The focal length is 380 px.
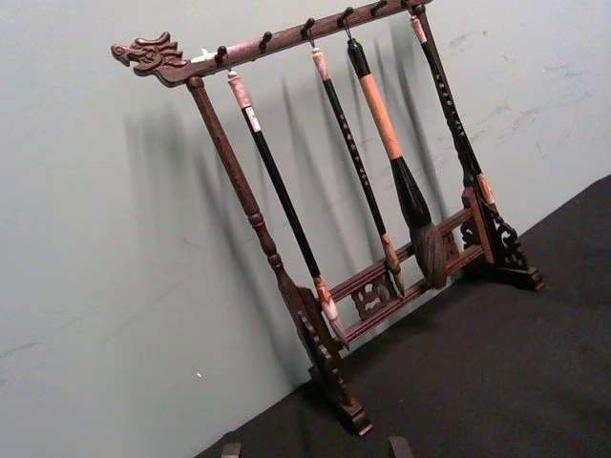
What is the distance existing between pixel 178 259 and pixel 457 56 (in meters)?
0.369

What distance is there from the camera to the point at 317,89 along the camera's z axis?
37.3cm

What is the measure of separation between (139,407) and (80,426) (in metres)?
0.054

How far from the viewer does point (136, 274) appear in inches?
13.92

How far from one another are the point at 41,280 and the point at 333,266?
277 mm

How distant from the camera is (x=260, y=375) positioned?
39.9 centimetres

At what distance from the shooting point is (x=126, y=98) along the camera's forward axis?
0.326 metres

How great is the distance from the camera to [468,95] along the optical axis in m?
0.428

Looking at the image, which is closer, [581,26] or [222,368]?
[222,368]

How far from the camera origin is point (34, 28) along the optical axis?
295mm

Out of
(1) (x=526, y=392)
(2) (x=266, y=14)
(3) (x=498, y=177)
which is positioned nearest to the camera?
(1) (x=526, y=392)

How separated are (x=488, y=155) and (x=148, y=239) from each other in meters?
0.393

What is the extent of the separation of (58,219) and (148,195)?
3.02 inches

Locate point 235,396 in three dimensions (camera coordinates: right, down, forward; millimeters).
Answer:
(-75, 182, 393)

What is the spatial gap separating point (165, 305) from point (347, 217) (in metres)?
0.207

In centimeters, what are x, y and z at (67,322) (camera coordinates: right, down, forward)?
(-22.0, 9.1, 34.1)

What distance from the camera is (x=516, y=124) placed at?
0.457 metres

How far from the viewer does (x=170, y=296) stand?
1.202ft

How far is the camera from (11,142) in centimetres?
30.3

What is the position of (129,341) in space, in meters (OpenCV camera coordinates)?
(-0.172, 0.114, 0.361)

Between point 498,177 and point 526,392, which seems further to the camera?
point 498,177

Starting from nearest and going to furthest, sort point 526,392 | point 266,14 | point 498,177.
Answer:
point 526,392 < point 266,14 < point 498,177

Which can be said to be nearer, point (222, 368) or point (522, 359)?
point (522, 359)
